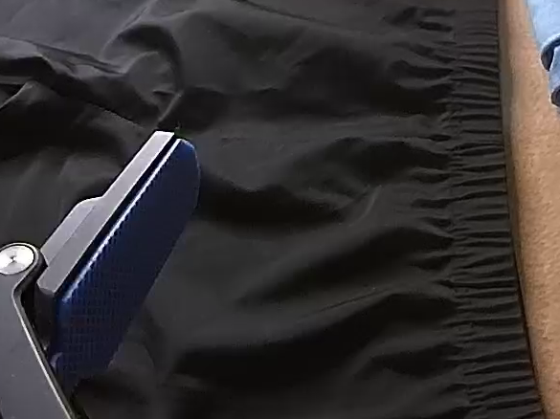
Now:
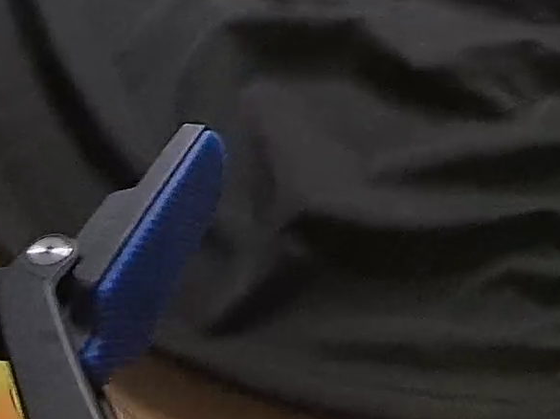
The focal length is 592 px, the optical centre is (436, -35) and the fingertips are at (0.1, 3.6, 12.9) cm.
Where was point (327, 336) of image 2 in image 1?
out of view
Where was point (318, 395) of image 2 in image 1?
out of view
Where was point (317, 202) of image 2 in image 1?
[196, 338]
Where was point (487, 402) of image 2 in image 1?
out of view
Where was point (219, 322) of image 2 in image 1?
out of view
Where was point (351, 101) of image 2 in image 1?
[202, 239]
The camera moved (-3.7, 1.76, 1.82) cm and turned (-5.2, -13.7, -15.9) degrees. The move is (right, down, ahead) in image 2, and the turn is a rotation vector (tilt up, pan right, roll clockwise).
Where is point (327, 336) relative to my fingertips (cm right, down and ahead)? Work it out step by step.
In image 1: out of view, so can't triangulate
Estimated depth ≈ 16.1 cm
Right of the camera ≈ -3.5 cm
Down from the camera ≈ 12.0 cm
Offset = (right, down, depth) - fingertips = (-3.5, 12.0, 16.1) - (0.1, 3.6, 12.9) = (-3.6, 8.4, 3.2) cm
If I closed now, would that point be between the fingertips? no
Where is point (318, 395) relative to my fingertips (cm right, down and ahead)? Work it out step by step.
In image 1: out of view, so can't triangulate
Estimated depth ≈ 13.5 cm
Right of the camera ≈ -3.4 cm
Down from the camera ≈ 12.5 cm
Offset = (right, down, depth) - fingertips = (-3.4, 12.5, 13.5) - (0.1, 3.6, 12.9) = (-3.5, 8.9, 0.6) cm
If I closed now, would that point be between the fingertips? no
